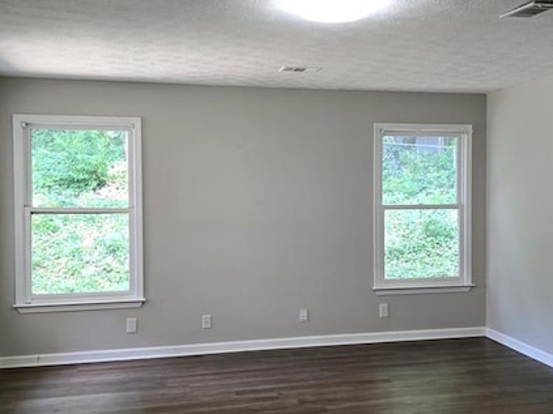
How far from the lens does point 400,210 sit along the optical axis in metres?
5.48

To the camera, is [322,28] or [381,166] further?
[381,166]

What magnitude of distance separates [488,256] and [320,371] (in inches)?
81.2

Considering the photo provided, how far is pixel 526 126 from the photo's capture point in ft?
16.3

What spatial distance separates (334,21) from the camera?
10.1 feet

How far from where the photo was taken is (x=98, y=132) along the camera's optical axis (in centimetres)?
493

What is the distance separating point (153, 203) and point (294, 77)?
1547mm

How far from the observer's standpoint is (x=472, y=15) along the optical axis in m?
2.94

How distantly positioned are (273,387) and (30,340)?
80.3 inches

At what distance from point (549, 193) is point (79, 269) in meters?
3.81

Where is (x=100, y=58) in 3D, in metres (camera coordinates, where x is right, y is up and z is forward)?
(-1.16, 0.98, 3.98)

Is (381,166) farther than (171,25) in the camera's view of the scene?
Yes

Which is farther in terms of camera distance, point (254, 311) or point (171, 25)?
point (254, 311)

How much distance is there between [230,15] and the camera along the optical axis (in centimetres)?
298

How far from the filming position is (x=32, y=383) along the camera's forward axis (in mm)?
4413

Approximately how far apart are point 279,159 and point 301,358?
5.52 ft

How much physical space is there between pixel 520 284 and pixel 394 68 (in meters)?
2.21

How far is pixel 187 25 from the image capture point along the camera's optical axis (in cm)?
317

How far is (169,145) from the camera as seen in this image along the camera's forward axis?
16.4 feet

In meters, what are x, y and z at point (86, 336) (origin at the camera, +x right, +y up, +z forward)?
(-1.54, -1.05, 4.95)

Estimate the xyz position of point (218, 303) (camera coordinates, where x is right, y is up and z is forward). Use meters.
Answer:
(-0.49, -0.82, 5.16)
